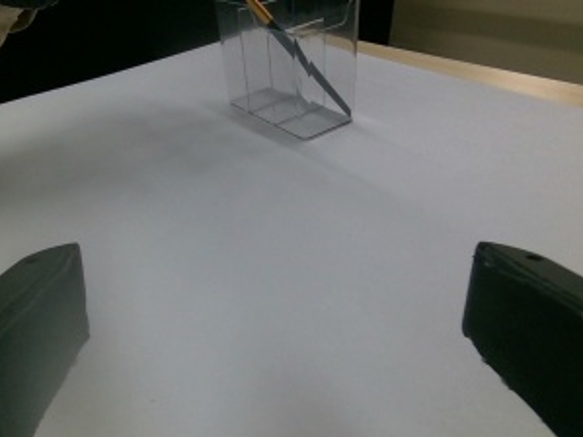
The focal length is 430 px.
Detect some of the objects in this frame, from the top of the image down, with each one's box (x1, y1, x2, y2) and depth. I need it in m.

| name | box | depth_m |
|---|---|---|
| clear plastic container | [214, 0, 359, 139] | 0.328 |
| black paintbrush | [246, 0, 351, 115] | 0.329 |

